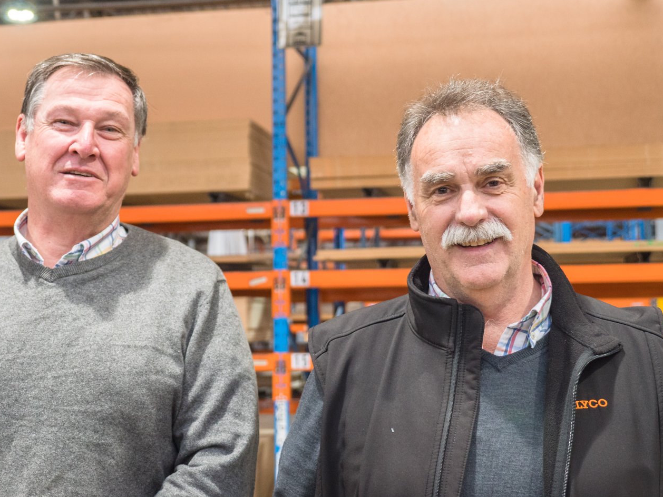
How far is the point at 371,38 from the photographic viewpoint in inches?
208

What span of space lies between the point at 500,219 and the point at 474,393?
331 millimetres

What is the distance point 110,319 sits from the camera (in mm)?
1514

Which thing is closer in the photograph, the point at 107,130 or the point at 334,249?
the point at 107,130

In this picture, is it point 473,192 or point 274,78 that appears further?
point 274,78

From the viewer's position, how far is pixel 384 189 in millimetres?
4902

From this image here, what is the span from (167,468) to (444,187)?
79 centimetres

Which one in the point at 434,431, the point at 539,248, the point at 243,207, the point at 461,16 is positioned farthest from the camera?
the point at 461,16

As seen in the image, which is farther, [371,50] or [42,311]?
[371,50]

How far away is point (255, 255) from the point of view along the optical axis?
520cm

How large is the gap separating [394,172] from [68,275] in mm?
3069

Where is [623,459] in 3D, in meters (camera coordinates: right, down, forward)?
(0.49, 0.35, 1.28)

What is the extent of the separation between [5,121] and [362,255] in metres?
2.99

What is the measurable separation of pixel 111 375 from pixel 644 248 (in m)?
3.73

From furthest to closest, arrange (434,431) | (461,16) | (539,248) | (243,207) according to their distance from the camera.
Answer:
1. (461,16)
2. (243,207)
3. (539,248)
4. (434,431)

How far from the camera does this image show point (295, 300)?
17.3 ft

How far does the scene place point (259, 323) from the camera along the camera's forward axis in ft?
15.2

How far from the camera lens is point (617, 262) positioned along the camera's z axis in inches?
200

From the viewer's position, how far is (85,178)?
5.30 ft

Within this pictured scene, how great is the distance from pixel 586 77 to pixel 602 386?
13.7 ft

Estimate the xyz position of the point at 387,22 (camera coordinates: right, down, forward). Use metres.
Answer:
(0.39, -1.58, 5.26)

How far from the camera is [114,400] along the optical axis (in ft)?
4.72

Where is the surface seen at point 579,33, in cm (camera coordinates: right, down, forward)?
(166, -145, 513)
